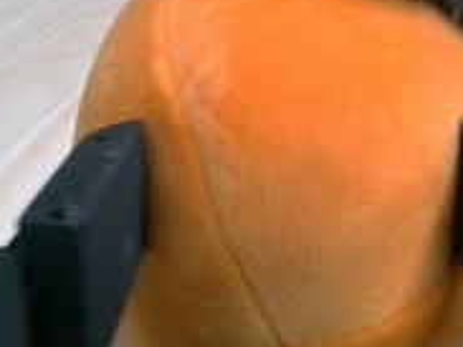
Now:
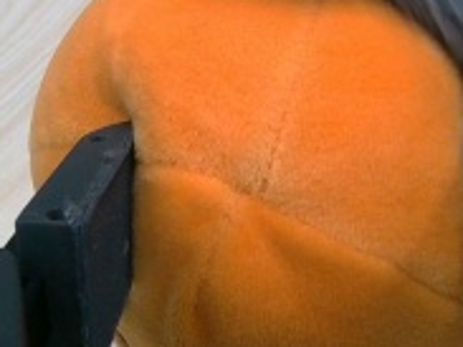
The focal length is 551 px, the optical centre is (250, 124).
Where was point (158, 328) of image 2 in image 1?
on the gripper
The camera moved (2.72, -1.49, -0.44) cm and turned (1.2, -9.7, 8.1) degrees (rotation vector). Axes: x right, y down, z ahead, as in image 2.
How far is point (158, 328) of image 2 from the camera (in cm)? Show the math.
In image 1: it moves with the camera, so can't triangulate
Depth by eye ≈ 8.7 cm
